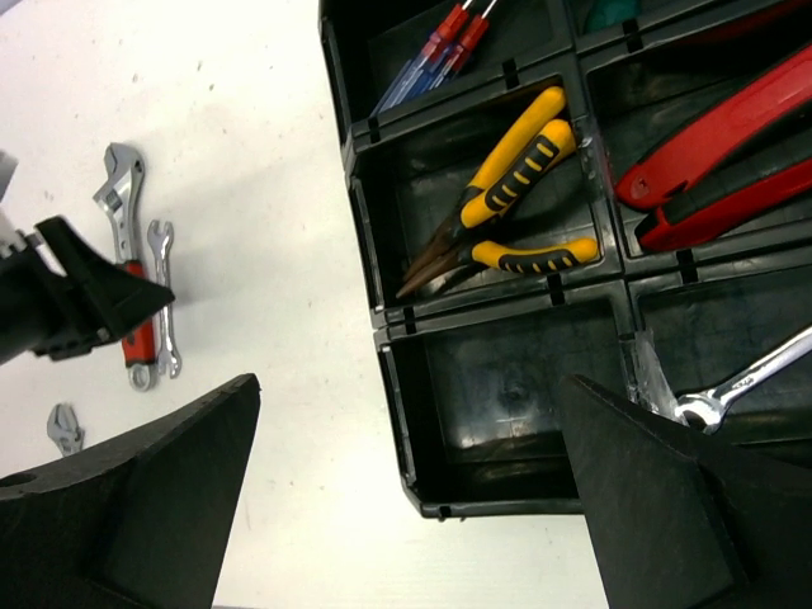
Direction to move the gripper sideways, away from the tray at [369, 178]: right.
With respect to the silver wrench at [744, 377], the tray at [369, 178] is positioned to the left in the frame.
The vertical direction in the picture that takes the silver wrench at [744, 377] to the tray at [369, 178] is up.
